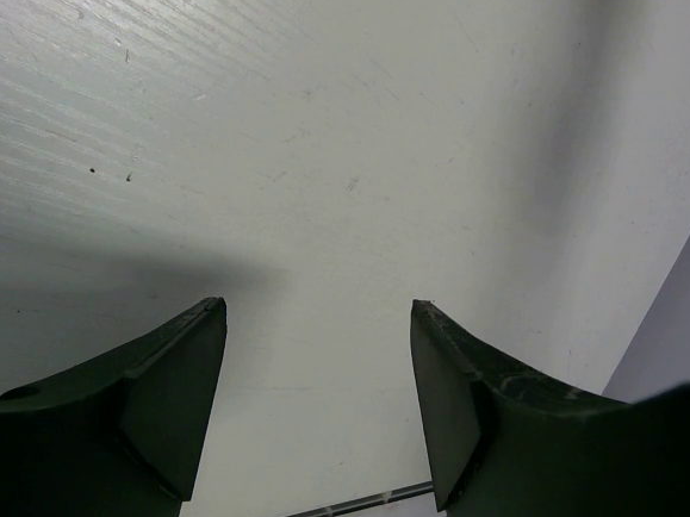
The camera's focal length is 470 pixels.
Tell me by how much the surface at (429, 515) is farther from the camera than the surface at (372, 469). 101 mm
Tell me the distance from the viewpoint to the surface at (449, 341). 106 mm
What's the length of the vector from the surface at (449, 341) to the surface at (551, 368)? 444 mm
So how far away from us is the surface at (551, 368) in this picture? 494 mm
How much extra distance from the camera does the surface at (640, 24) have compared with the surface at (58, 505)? 268 mm
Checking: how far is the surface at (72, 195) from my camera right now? 141 mm
